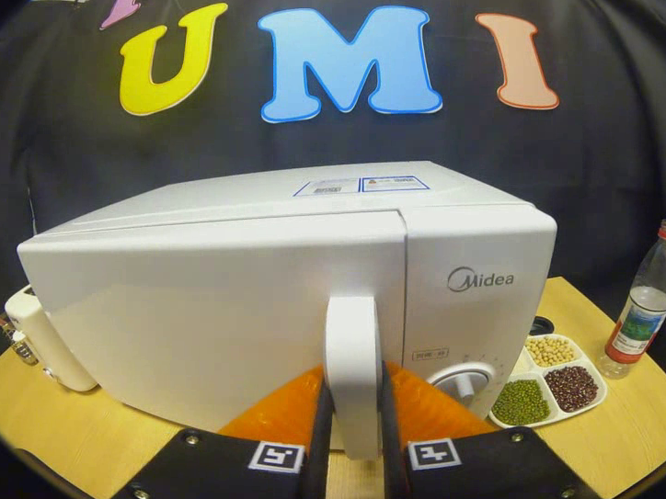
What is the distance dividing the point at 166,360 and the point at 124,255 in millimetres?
86

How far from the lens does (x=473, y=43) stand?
42.0 centimetres

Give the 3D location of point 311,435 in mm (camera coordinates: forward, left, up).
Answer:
(81, 8, -70)

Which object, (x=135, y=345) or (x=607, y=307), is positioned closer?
(x=135, y=345)

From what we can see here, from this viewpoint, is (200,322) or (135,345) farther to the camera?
(135,345)

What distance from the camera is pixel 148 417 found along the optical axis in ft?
0.834

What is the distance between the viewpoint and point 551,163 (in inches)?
18.83

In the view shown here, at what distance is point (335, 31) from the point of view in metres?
0.444

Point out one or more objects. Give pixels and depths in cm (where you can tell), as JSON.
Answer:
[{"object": "white appliance", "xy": [43, 341]}, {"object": "wooden table", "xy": [62, 428]}, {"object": "white microwave", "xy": [218, 272], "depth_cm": 12.8}, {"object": "dial", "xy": [462, 382], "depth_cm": 14.2}, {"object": "clear plastic bottle", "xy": [643, 304]}]

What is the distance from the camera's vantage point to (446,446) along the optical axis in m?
0.063

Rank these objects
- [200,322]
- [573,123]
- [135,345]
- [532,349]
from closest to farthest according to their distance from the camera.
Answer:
[200,322] < [135,345] < [532,349] < [573,123]

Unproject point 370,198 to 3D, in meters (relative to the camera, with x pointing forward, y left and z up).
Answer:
(0.158, -0.020, 0.032)

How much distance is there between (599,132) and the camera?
0.410 meters

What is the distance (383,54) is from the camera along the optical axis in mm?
457

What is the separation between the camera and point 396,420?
86mm

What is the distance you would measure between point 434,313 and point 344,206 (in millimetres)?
73

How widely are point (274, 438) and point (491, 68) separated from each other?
69.1 centimetres

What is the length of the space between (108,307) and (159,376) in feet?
0.231
